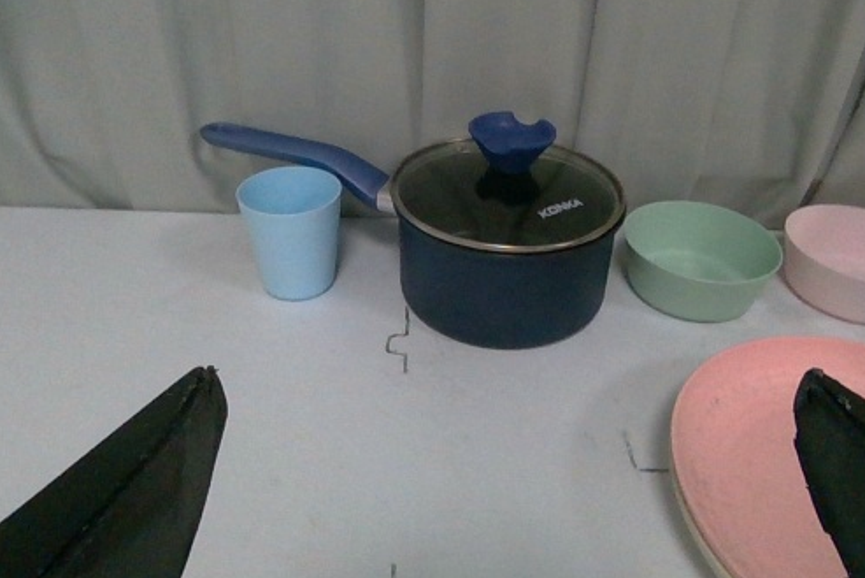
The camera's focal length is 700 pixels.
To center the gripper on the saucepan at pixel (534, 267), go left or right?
I'm going with right.
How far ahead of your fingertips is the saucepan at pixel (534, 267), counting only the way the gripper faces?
30.3 centimetres in the pointing direction.
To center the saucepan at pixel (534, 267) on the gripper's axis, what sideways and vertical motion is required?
It's 5.9 centimetres right and 18.1 centimetres down in the gripper's frame.
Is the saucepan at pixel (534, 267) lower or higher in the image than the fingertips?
The saucepan at pixel (534, 267) is higher in the image.
